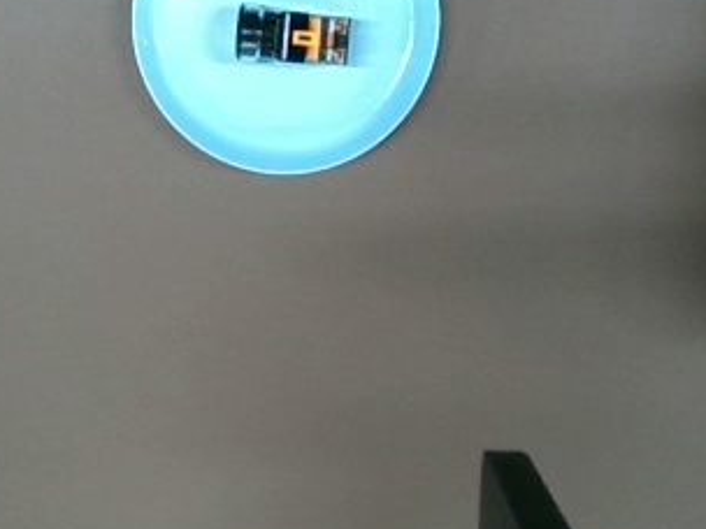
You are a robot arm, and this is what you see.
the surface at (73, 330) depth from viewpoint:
589 mm
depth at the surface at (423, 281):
598 mm
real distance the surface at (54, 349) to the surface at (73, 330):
18 mm
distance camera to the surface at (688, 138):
586 mm
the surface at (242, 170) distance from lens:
570 mm
